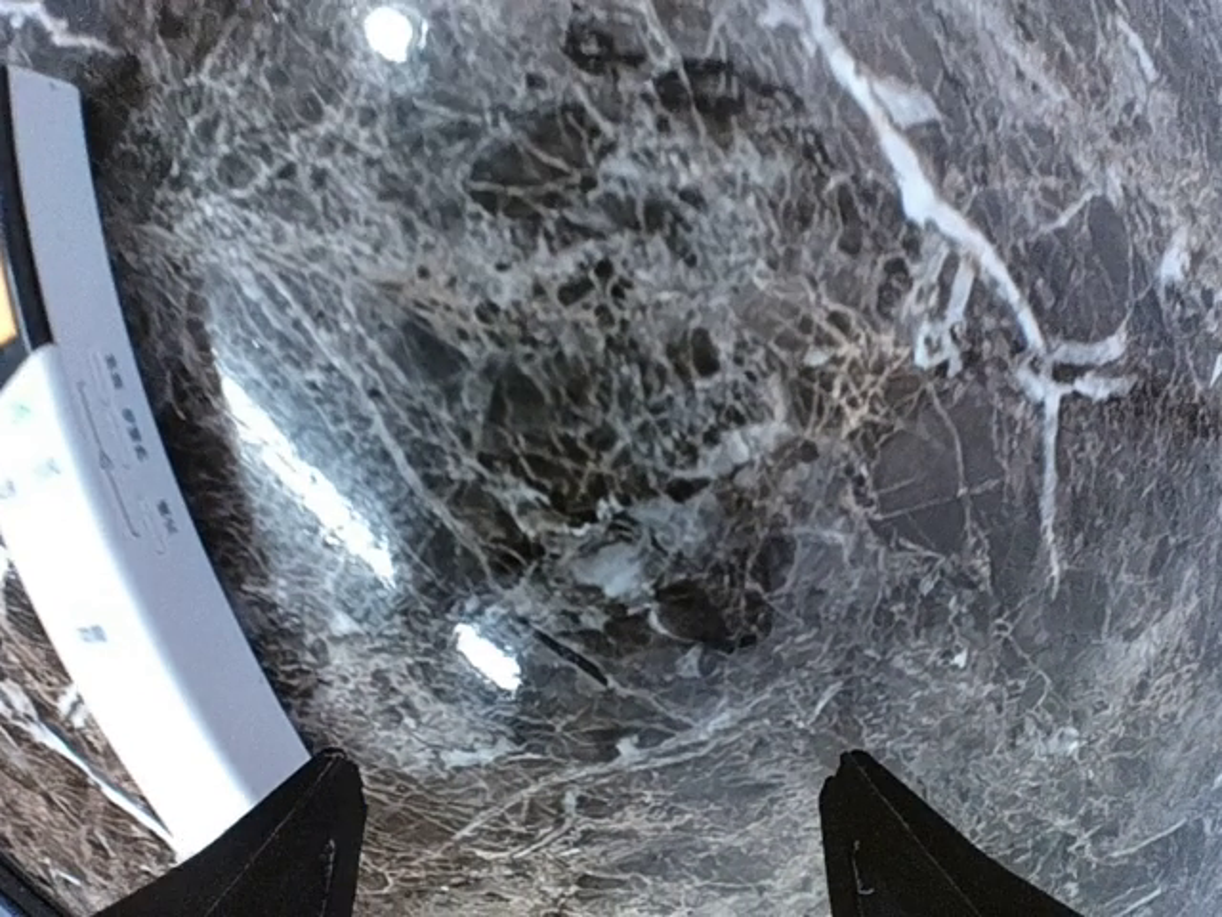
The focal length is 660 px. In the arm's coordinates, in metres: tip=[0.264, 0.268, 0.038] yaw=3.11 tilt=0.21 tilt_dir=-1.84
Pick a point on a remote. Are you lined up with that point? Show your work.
Remote: pixel (96, 518)
Where the gripper would land: (589, 700)
Error right in the image ≈ -0.078 m
Error up in the image ≈ 0.045 m
Image right, in the arm's axes = (cos(yaw), sin(yaw)) = (cos(3.11), sin(3.11)) = (-1.000, 0.032)
Image up, in the arm's axes = (-sin(yaw), cos(yaw)) = (-0.032, -1.000)
Move = error right · image right + error up · image up = -0.078 · (-1.000, 0.032) + 0.045 · (-0.032, -1.000) = (0.077, -0.047) m
Target = tip + move = (0.264, 0.268) + (0.077, -0.047) = (0.341, 0.221) m
Distance to move = √(0.077² + (-0.047)²) = 0.090 m
Lined up (within 0.02 m)? 0.090 ≥ 0.02, so no
